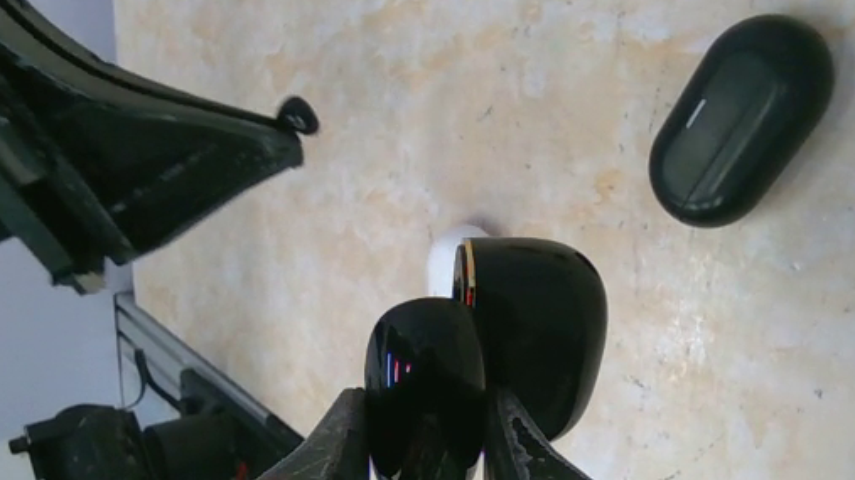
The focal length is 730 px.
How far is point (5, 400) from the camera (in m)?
0.757
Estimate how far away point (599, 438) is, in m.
0.301
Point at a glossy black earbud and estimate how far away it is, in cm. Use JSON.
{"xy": [424, 379], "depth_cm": 12.6}
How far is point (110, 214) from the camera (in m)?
0.275
